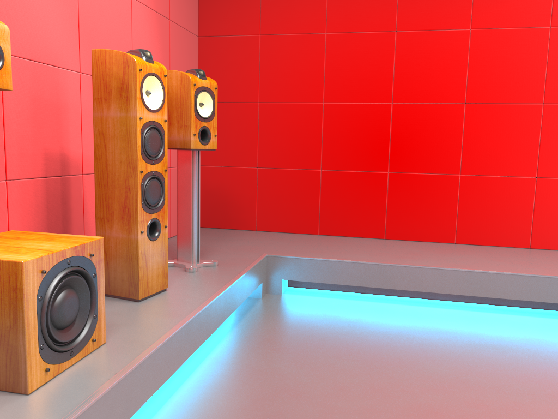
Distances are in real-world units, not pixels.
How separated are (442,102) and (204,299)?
229cm

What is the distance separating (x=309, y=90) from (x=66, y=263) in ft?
8.53

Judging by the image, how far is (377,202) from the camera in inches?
142

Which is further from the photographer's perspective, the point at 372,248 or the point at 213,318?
the point at 372,248

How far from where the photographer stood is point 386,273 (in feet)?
9.35

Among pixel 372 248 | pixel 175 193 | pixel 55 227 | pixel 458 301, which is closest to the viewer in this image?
pixel 55 227

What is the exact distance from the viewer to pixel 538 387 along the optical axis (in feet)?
6.24

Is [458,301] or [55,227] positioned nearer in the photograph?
[55,227]

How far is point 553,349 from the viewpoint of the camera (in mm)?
2280

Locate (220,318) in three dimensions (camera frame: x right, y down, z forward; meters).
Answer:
(-0.26, 0.50, 2.21)

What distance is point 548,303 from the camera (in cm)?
286

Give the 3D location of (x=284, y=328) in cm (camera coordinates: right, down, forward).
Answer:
(3, 60, 246)

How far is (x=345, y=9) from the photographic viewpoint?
349 centimetres

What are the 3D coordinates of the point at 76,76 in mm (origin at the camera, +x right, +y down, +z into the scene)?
(-984, -646, 2342)

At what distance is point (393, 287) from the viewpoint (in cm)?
285

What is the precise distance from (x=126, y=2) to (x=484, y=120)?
2.45m

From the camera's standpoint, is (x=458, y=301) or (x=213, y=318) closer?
(x=213, y=318)

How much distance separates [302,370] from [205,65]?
260cm

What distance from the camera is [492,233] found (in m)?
3.44

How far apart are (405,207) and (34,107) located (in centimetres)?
251

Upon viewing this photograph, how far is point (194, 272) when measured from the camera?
8.33 ft

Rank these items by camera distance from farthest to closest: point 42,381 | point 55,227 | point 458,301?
point 458,301 > point 55,227 > point 42,381

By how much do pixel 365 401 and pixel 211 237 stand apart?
1.99 metres
